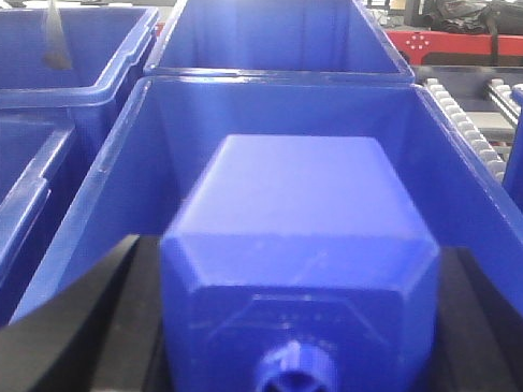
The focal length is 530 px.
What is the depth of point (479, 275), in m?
0.103
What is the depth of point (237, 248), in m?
0.079
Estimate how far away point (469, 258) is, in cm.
10.8
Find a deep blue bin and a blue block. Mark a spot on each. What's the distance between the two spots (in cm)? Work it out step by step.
Deep blue bin: pixel (16, 220), depth ≈ 38.7 cm
Blue block: pixel (300, 251), depth ≈ 7.8 cm
Offset across the image ≈ 19.6 cm
Depth offset = 38.7 - 7.8 = 30.9 cm
Distance = √(offset across the image² + depth offset²) = √(19.6² + 30.9²) = 36.6 cm
